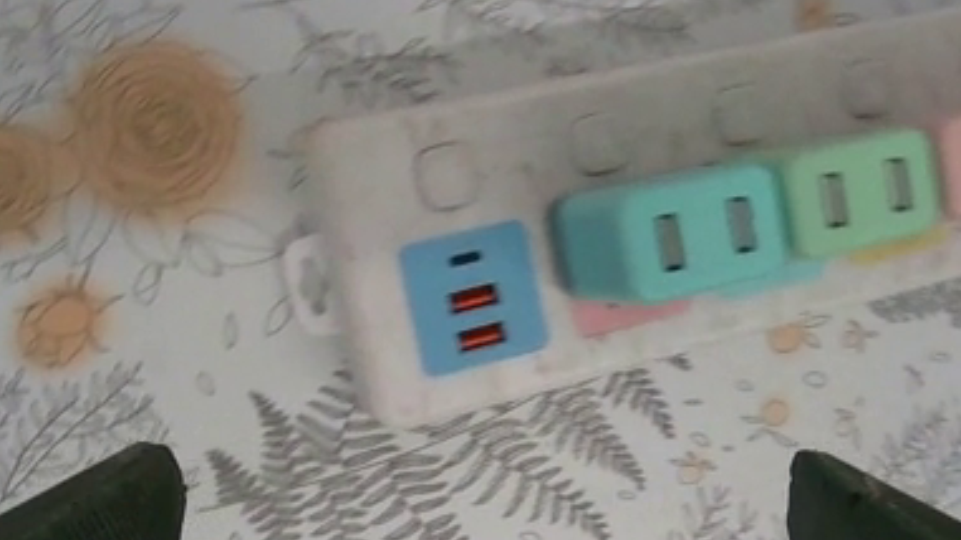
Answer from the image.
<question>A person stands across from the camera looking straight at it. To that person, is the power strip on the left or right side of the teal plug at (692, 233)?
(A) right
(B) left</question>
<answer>A</answer>
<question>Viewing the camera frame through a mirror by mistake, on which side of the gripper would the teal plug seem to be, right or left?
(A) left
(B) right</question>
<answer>A</answer>
